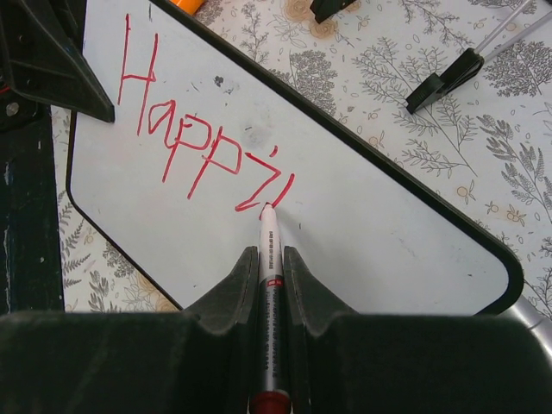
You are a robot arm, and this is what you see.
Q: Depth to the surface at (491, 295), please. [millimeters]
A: About 157 millimeters.
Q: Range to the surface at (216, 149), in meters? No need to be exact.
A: About 0.21 meters.
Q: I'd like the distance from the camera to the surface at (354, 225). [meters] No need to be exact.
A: About 0.18 meters.
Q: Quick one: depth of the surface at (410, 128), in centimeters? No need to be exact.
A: About 31 centimeters.
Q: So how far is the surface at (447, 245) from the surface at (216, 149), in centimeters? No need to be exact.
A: About 14 centimeters.
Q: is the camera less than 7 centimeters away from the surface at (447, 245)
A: Nope.
